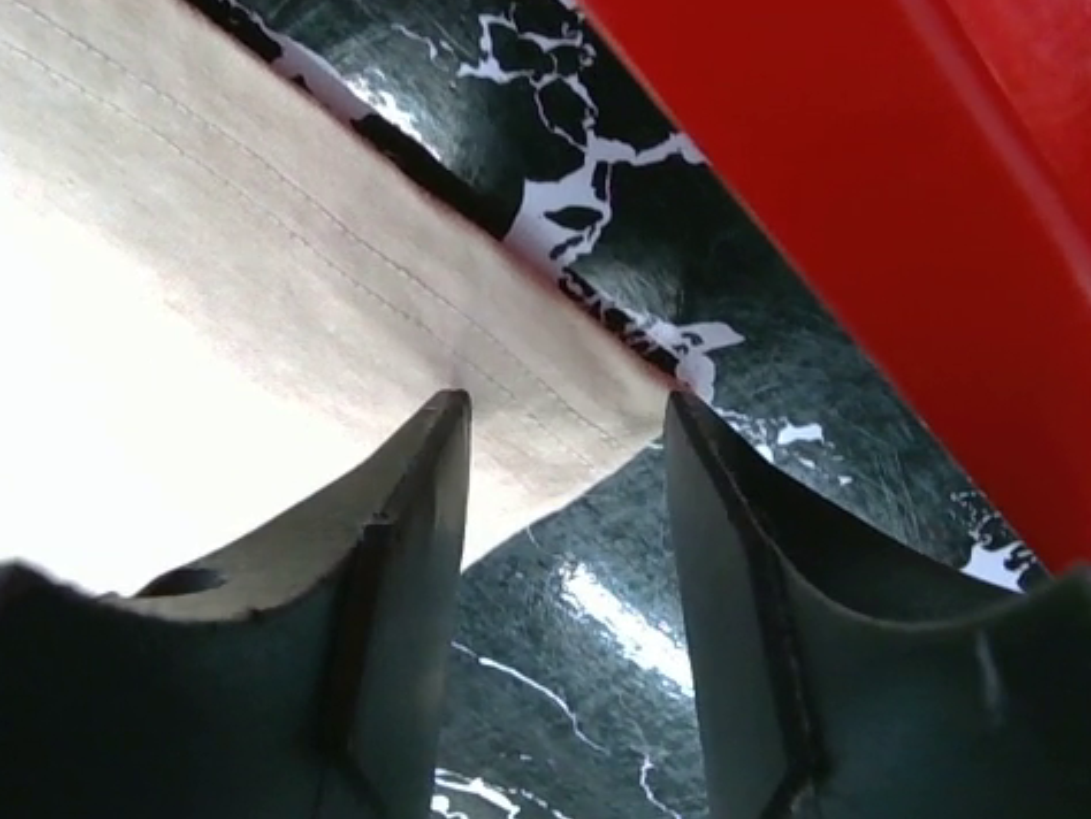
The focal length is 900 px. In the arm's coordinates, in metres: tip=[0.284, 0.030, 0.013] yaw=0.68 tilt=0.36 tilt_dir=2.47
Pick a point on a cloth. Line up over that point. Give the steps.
Cloth: pixel (139, 300)
Spot straight below the gripper: (568, 393)
Error right in the picture ~ -0.071 m
Error up in the picture ~ 0.017 m
Picture right, in the arm's axes = (cos(yaw), sin(yaw)) = (cos(0.68), sin(0.68)) = (0.778, 0.629)
Picture up, in the arm's axes = (-sin(yaw), cos(yaw)) = (-0.629, 0.778)
Move = error right * picture right + error up * picture up = -0.071 * (0.778, 0.629) + 0.017 * (-0.629, 0.778) = (-0.066, -0.031) m
Goal = tip + move = (0.284, 0.030) + (-0.066, -0.031) = (0.218, -0.001) m
Length of the move = sqrt((-0.066)**2 + (-0.031)**2) = 0.073 m
Lined up before moving (within 0.02 m)? 0.073 >= 0.02, so no
